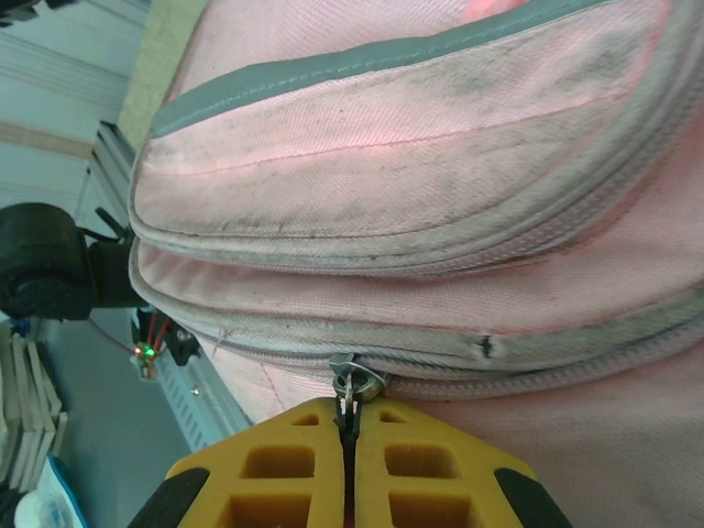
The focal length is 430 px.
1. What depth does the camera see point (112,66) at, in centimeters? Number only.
57.9
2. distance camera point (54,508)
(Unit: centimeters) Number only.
57.8
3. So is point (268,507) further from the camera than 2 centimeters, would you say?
yes
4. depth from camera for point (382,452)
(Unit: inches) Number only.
2.7
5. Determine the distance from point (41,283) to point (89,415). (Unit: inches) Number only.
13.7
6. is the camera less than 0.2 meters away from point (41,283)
no
